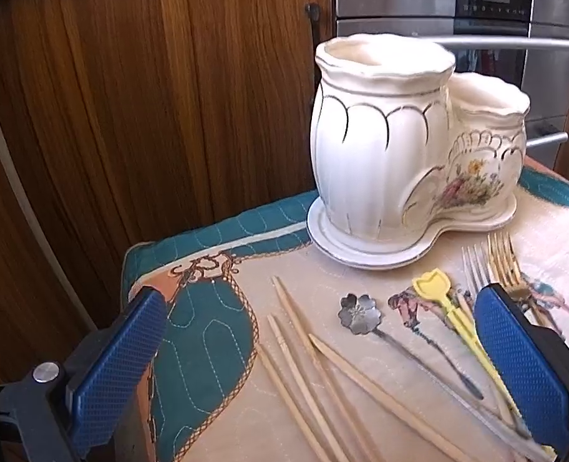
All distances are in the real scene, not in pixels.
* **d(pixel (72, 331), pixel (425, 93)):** 24 inches
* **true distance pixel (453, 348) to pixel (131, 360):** 8 inches
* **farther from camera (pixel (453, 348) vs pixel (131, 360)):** pixel (453, 348)
